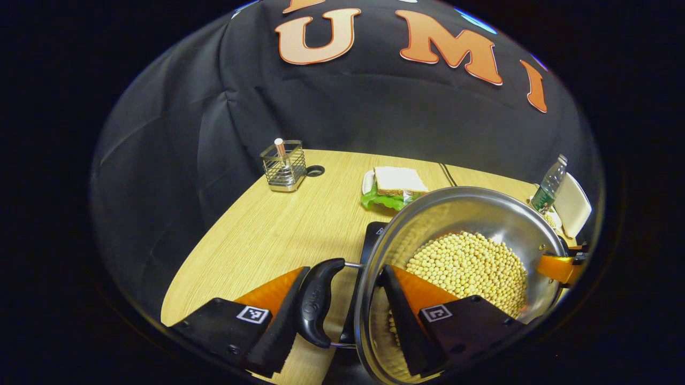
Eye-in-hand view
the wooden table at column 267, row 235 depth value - 36.7 centimeters.
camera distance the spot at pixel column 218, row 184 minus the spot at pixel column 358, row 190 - 7.8 centimeters.
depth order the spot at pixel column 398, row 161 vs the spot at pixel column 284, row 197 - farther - The spot at pixel column 398, row 161.
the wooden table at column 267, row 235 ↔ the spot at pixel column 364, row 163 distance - 39.7 centimeters.
